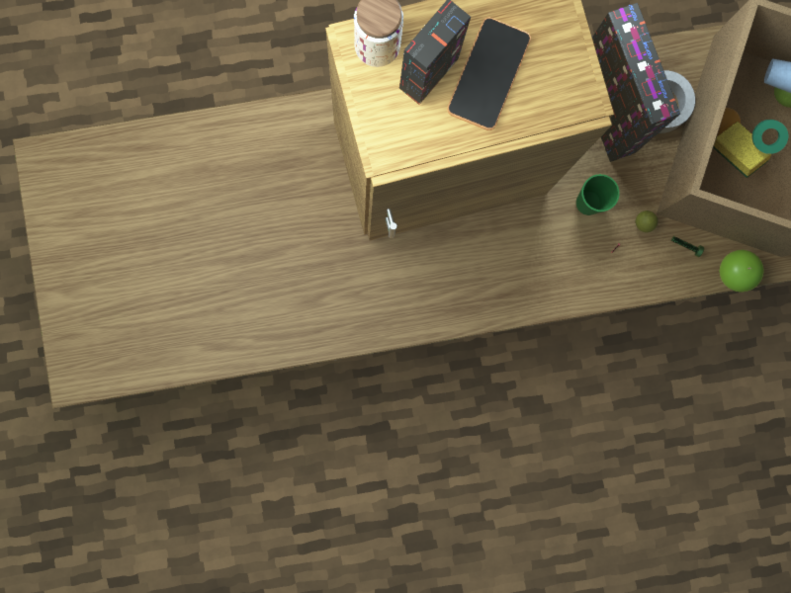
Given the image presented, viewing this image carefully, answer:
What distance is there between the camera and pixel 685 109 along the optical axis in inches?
83.51

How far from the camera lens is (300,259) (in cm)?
211.9

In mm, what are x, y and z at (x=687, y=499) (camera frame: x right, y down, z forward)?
(725, 504, 2729)

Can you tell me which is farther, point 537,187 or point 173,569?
point 173,569

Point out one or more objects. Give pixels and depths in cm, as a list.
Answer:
- box [632,82]: 187.1 cm

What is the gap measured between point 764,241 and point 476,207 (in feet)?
1.812

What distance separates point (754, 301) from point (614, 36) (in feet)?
3.752

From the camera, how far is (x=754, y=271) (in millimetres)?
2073

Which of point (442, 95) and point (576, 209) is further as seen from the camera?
point (576, 209)

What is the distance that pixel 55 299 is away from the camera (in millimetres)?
2096

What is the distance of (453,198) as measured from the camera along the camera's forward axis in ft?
6.136

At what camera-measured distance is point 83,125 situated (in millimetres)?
2759

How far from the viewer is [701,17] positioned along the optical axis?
9.311 ft

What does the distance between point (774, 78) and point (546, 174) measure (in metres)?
0.528

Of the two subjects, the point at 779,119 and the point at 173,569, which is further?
the point at 173,569

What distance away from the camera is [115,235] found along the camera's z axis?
211.0 cm

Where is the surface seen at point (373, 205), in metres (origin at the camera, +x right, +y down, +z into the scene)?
(-0.035, -0.143, 1.721)

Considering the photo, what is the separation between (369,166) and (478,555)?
1.420 m
